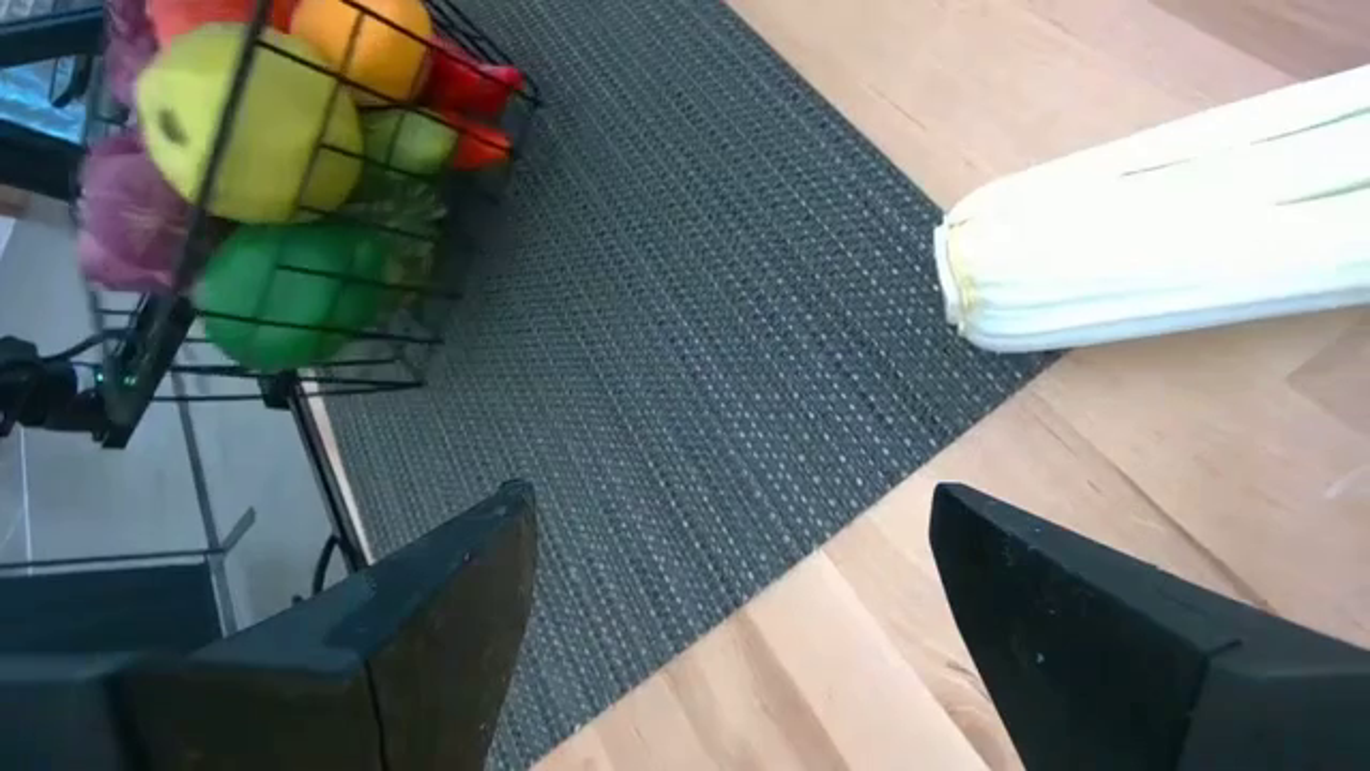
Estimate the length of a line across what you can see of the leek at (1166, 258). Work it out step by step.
Physical size ≈ 5.7 cm
Opposite edges: (1147, 130), (1177, 331)
Apparent size = √((1177 - 1147)² + (331 - 130)²) = 203 px
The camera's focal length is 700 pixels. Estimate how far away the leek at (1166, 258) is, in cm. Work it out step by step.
Distance from the camera = focal length · physical size / apparent size = 700 · 5.7 / 203 = 19.7 cm
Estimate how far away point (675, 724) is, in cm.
28.5
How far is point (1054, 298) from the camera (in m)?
0.191
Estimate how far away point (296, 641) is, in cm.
5.9
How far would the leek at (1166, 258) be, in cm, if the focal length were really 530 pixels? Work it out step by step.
Distance from the camera = focal length · physical size / apparent size = 530 · 5.7 / 203 = 14.9 cm
